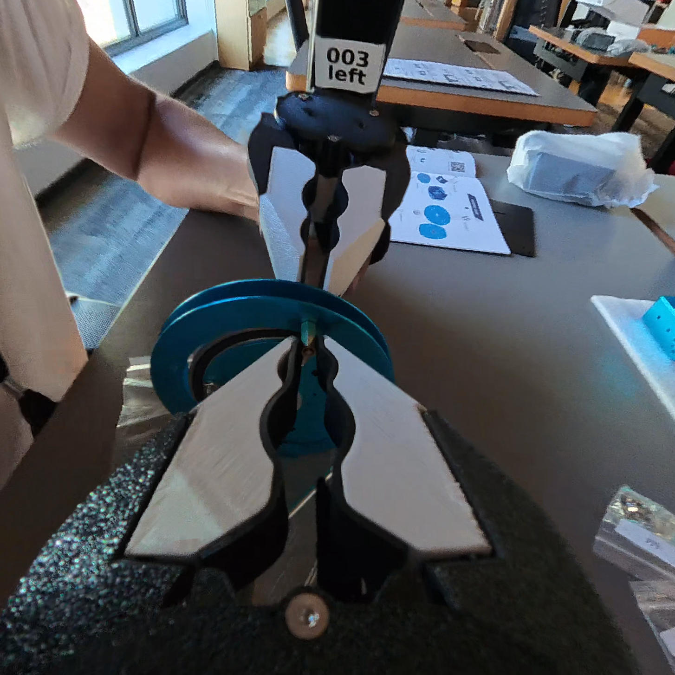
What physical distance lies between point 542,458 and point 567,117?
105.3cm

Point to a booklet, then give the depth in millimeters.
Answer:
(445,211), 503 millimeters

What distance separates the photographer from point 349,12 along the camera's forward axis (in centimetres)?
21.0

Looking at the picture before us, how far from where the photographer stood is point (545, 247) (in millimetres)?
471

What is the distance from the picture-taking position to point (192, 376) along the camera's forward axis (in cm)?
16.8

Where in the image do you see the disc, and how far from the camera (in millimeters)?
(252, 313), 151 millimeters

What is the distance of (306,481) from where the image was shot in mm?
215

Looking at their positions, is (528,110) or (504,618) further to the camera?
(528,110)

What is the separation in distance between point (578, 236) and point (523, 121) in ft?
2.385

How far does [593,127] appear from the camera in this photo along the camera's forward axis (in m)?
3.639

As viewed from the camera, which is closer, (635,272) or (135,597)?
(135,597)

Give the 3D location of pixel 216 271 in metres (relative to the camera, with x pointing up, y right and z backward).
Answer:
(0.058, -0.119, -0.360)

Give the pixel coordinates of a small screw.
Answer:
(306, 332)

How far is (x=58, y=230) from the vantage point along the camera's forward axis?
1.735 m

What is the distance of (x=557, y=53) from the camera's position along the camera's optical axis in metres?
2.860

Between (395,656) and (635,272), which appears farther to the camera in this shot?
(635,272)

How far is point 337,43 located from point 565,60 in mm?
3222

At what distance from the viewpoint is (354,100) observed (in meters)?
0.251

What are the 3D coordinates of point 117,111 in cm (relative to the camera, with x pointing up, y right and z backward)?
(21.5, -21.8, -37.8)

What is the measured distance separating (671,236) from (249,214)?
53.7cm
